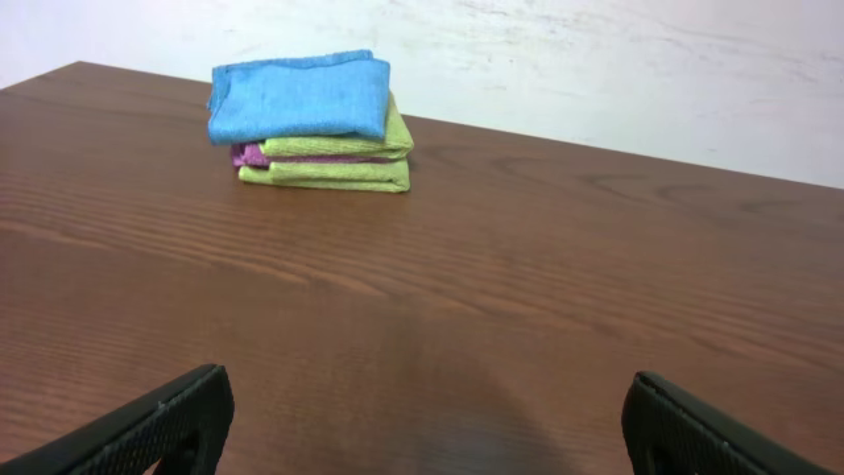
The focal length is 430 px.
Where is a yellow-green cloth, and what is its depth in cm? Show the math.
Position in the image: (361, 177)
Edges: (242, 180), (408, 175)
Size in the image = √((408 − 242)² + (180 − 175)²) = 166 px
Real size ≈ 16.2 cm
Distance from the camera = focal length × real size / size in the image = 430 × 16.2 / 166 = 42.0 cm
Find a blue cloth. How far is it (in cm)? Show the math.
Position in the image: (321, 94)
Edges: (210, 100), (388, 94)
Size in the image = √((388 − 210)² + (100 − 94)²) = 178 px
Real size ≈ 17.2 cm
Distance from the camera = focal length × real size / size in the image = 430 × 17.2 / 178 = 41.6 cm
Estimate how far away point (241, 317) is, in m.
0.30
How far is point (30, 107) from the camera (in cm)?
49.3
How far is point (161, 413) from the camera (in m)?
0.07
